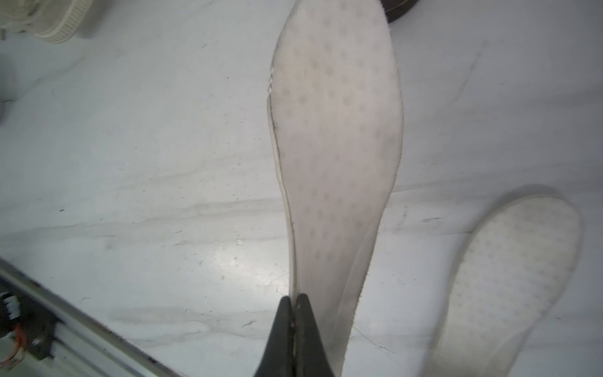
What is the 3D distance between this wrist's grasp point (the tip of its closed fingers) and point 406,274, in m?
0.162

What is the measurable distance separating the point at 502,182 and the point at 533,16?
0.139 metres

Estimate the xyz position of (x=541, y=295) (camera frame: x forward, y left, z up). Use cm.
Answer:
(17.6, -20.8, -8.4)

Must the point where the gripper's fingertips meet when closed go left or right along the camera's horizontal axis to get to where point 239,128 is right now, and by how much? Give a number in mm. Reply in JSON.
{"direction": "left", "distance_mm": 66}

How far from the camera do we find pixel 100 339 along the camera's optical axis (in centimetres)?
31.4

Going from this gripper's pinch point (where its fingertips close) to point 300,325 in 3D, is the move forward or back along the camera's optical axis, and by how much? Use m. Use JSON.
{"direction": "back", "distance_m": 0.020}

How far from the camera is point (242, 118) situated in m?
0.258

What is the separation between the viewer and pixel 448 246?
200 millimetres

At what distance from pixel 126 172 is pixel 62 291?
22.0 cm

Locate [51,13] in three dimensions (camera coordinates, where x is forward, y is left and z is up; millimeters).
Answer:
(291, 334, 225)

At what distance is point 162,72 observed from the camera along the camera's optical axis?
0.291m

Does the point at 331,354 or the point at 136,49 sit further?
the point at 136,49

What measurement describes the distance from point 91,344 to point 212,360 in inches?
8.34

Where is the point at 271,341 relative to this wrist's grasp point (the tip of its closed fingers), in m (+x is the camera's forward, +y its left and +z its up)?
(-0.026, 0.008, 0.004)

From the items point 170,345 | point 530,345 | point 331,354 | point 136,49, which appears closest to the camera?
point 331,354

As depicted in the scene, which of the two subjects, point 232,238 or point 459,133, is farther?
point 232,238

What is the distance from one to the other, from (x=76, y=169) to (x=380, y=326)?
0.472 m

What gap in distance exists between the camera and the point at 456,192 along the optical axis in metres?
0.199

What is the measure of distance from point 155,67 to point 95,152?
0.153 meters

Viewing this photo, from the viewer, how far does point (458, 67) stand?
0.201 meters

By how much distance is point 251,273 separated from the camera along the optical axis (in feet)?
0.825

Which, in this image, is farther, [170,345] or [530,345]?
[170,345]

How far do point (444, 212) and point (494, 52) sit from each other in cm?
14.5

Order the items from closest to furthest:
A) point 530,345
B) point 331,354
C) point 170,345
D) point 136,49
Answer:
point 331,354 → point 530,345 → point 170,345 → point 136,49

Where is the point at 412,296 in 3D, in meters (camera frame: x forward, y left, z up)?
(0.207, -0.118, -0.099)

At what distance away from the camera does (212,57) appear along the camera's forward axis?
27.1 cm

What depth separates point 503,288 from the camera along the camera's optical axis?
7.29 inches
